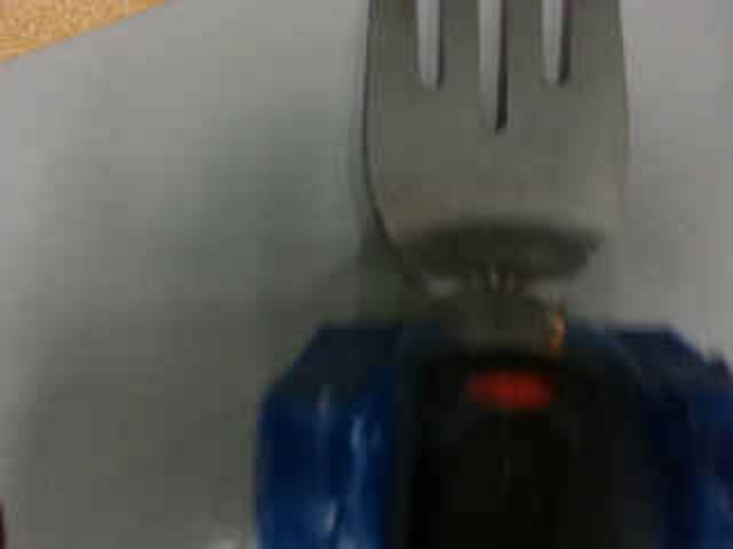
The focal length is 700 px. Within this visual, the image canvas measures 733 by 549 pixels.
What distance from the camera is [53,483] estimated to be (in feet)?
0.38

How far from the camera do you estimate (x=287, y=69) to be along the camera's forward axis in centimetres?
12.6

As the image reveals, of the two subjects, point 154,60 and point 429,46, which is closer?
point 429,46

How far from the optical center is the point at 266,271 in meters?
0.12

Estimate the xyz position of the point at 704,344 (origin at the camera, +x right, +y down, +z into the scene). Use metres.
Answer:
(0.051, 0.011, 0.110)

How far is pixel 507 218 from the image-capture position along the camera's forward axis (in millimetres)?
100

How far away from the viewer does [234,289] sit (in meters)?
0.12

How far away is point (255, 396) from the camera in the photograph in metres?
0.11

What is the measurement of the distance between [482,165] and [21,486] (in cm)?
9.0

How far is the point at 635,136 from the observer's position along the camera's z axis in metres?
0.12

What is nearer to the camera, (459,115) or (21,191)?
(459,115)

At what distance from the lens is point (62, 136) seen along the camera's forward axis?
12.8 cm

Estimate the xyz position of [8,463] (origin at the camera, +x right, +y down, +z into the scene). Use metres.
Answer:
(-0.061, 0.032, 0.117)

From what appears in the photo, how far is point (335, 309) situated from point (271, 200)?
0.89 inches

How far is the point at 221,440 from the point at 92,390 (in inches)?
0.94

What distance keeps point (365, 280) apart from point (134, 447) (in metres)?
0.05

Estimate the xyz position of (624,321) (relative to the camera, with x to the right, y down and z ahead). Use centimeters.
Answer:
(3.9, 0.8, 11.1)

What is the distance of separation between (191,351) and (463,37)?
0.07 m

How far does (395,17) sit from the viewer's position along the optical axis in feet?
0.36
